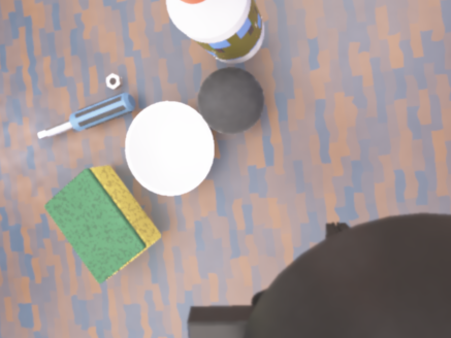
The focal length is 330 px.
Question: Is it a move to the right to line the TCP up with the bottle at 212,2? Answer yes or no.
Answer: No

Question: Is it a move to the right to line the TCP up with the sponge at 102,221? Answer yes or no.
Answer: No

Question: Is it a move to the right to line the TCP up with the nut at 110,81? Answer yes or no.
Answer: No

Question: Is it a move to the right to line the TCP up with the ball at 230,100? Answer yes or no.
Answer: No

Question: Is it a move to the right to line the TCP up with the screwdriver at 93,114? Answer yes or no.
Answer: No

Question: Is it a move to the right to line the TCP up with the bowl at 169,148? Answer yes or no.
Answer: No

